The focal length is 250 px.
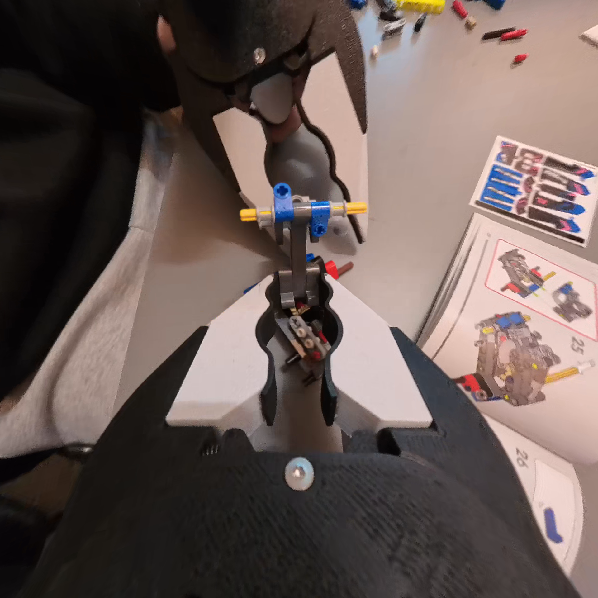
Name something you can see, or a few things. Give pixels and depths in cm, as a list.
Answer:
- open instruction booklet [517, 323]: 15.0 cm
- grey cloth [81, 356]: 22.9 cm
- sticker sheet [533, 191]: 20.0 cm
- assembly [297, 246]: 12.9 cm

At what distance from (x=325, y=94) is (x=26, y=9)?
0.241 m

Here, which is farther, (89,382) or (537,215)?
(89,382)

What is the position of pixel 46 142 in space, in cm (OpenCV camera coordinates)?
(-19.9, -12.3, 19.8)

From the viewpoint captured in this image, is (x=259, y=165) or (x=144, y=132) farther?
(x=144, y=132)

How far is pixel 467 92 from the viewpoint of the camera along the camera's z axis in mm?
233

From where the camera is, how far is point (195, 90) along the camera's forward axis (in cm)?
13.6

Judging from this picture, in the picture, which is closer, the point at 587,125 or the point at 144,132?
the point at 587,125

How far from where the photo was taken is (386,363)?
0.259 ft

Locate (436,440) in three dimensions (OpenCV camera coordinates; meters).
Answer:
(0.032, 0.033, 0.059)

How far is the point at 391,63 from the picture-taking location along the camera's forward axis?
249 mm

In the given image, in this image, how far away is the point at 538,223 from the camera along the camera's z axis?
0.192 m

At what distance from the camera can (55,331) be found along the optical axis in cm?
21.7

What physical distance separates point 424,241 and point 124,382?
23.7cm

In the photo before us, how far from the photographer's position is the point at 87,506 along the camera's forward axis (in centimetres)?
4.8

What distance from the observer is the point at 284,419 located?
0.160 m

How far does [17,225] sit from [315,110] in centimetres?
22.4

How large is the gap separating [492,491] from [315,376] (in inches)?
4.36
